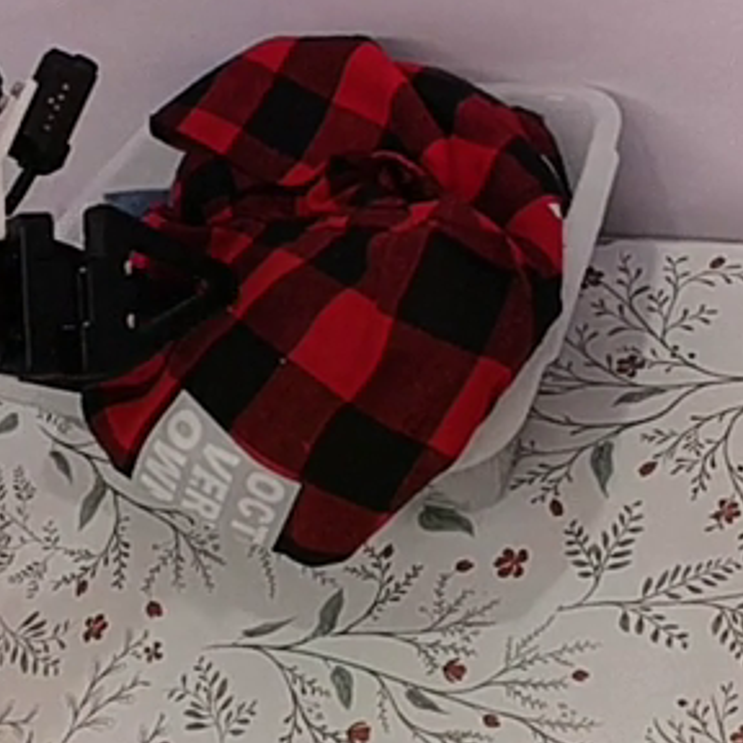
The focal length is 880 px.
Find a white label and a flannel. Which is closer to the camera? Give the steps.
White label: pixel (194, 470), depth ≈ 35.9 cm
Flannel: pixel (331, 138), depth ≈ 46.7 cm
Compare the depths: 35.9 < 46.7
Answer: white label
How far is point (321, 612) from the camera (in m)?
0.431
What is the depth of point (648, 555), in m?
0.399
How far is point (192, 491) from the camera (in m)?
0.365
